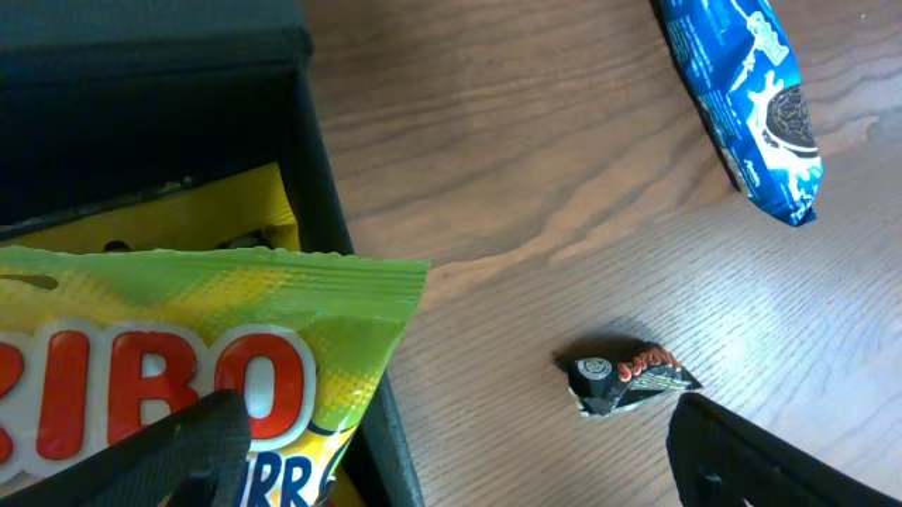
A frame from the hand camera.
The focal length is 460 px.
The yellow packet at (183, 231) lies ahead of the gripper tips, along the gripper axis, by 7.2 cm.
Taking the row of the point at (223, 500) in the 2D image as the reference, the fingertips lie above it.
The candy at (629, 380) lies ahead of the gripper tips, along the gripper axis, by 10.2 cm.
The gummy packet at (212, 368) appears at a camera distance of 9.0 cm.
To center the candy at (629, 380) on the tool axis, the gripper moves 8.6 cm to the right and 8.1 cm down.
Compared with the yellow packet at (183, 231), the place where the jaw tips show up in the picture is lower.
